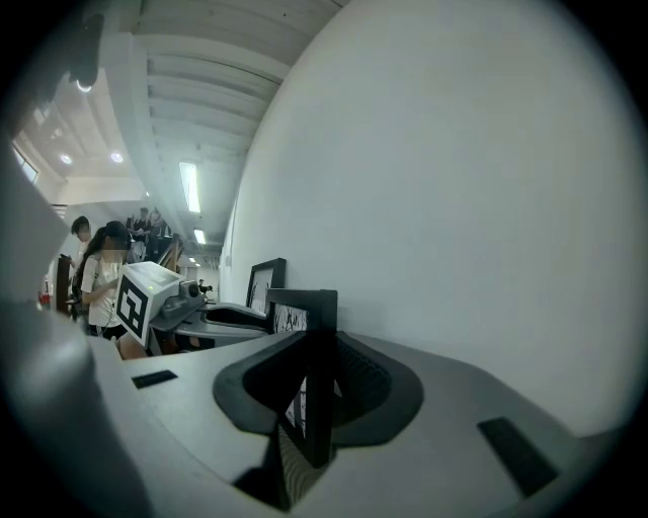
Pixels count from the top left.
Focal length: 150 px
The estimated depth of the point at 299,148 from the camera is 26.9 cm.
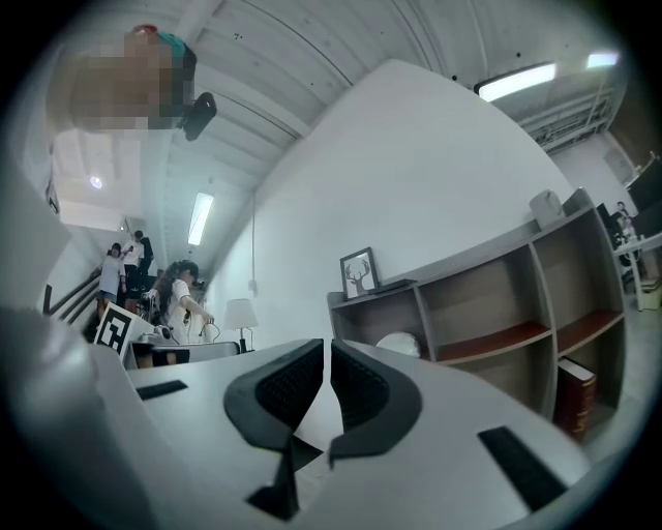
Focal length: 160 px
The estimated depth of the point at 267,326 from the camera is 116.3 cm.
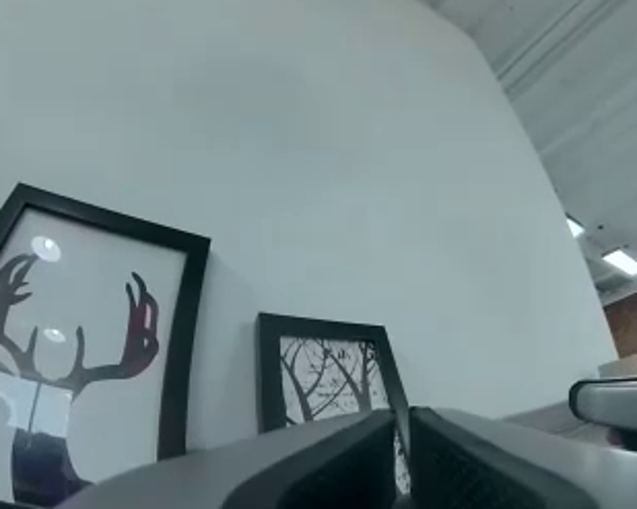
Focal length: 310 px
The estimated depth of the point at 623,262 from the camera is 237.1 cm.
